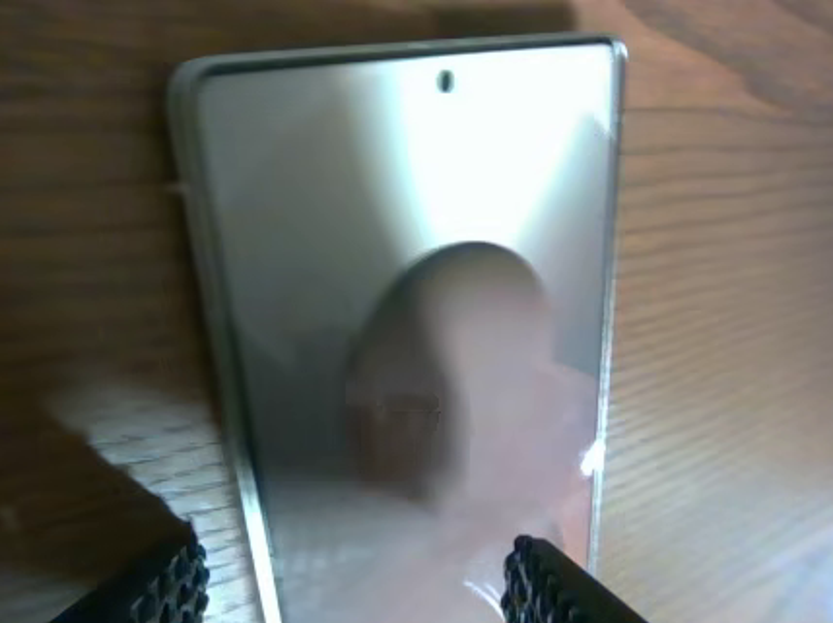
- From the tips of the fingers, how far forward along the approach axis is the phone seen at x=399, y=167, in inches?
= 0.8
- teleop check: sideways distance from claw to the phone, in inches? Use signs: + is left.
= -0.3
- How far vertically does the phone sit from the gripper's forward line, in the gripper's own frame, in inches? Use signs: + is down.
= -2.2
